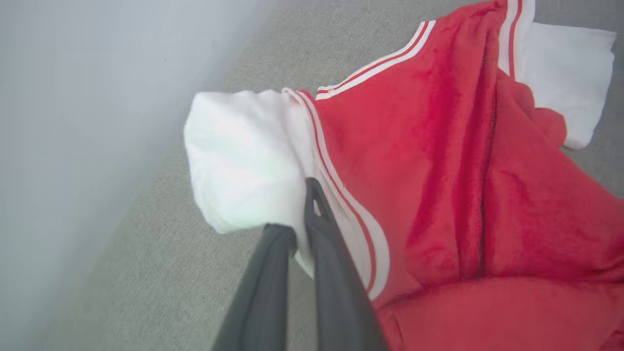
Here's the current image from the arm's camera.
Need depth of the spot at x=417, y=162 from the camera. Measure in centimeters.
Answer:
18.1 cm.
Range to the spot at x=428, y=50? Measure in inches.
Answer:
9.1 in.
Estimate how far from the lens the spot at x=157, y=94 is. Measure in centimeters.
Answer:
40.9 cm.
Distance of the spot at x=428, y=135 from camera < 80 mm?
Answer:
No.
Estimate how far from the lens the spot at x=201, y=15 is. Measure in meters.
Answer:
0.414 m.
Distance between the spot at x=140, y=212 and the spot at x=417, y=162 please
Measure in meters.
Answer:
0.299 m.
